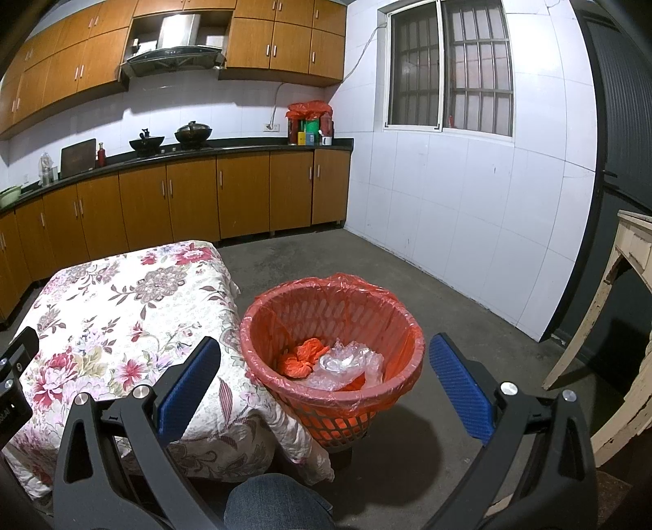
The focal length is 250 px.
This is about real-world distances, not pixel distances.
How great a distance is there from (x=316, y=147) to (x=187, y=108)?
1.267 m

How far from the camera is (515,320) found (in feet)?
3.578

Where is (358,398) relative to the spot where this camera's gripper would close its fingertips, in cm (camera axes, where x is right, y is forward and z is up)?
(3.6, 12.4, -11.3)

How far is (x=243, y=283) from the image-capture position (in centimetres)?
144.9

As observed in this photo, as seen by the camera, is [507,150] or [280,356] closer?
[280,356]

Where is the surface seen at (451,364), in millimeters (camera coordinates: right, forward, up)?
(52, 89, -41)

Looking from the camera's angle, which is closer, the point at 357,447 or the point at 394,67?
the point at 357,447

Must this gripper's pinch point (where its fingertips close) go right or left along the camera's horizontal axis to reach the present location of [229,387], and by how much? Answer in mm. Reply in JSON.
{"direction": "left", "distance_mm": 115}

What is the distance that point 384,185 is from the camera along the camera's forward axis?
185.3cm

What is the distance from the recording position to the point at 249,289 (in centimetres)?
139.2

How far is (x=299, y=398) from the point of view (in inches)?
10.06

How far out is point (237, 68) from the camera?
4.913 ft

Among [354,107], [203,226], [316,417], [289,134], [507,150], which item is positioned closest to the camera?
[316,417]

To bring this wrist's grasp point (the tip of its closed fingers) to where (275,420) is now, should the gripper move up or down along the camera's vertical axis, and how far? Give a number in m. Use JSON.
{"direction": "down", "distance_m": 0.152}

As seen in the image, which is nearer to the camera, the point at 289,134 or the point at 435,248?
the point at 435,248

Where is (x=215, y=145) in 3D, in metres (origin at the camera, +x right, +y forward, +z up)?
(-1.005, 1.952, 1.090)

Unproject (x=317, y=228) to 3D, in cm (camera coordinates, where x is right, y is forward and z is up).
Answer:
(-7.5, 238.0, 34.6)

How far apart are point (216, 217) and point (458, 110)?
193.1 centimetres

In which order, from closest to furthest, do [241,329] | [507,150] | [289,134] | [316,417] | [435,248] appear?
[316,417] → [241,329] → [507,150] → [435,248] → [289,134]

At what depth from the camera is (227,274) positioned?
2.150 feet

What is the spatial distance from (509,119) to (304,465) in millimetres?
1811

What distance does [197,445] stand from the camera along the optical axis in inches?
8.08

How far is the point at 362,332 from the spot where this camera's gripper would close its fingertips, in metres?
0.387

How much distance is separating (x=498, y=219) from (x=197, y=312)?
140.6 cm

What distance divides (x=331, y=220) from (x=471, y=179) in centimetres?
134.3

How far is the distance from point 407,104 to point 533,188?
1.273 m

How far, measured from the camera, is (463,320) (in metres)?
1.171
